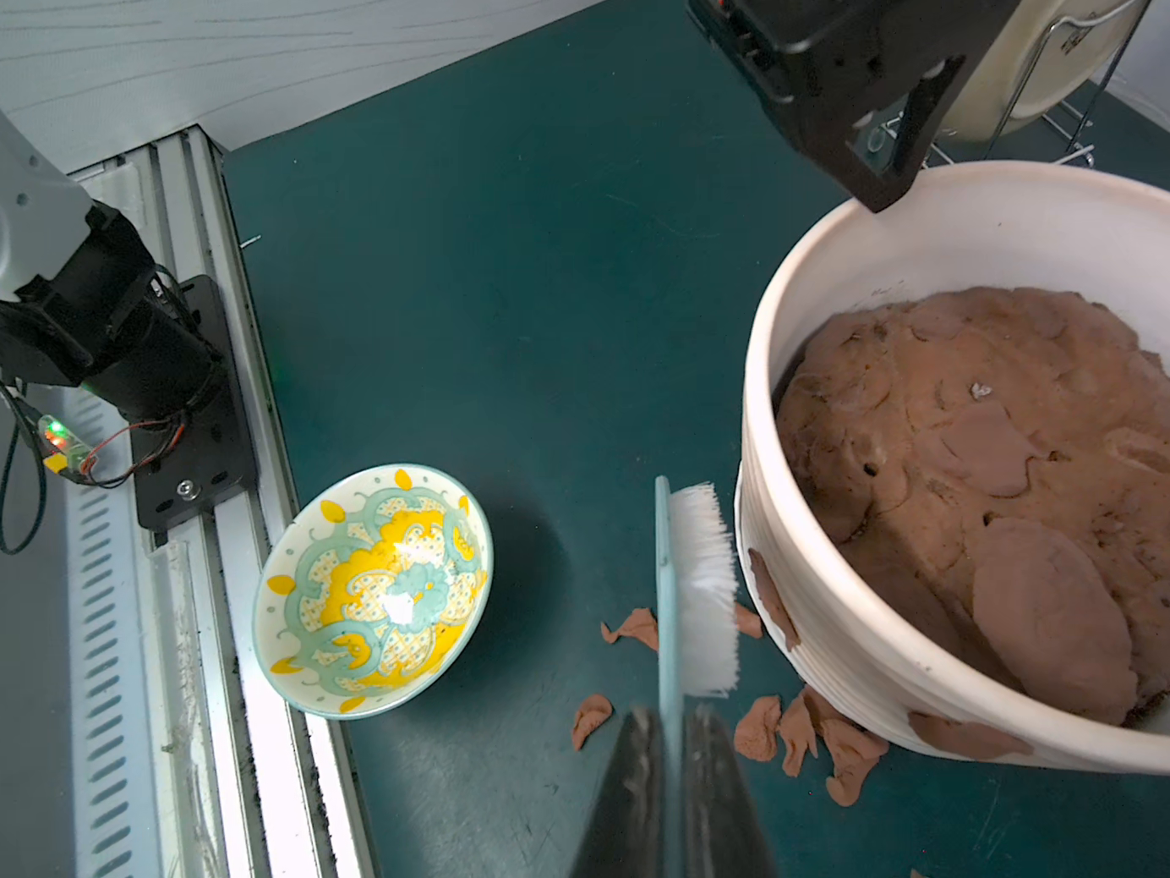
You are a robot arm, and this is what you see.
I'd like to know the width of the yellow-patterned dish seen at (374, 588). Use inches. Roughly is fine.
~4 in

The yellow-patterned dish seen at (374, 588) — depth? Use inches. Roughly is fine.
~13 in

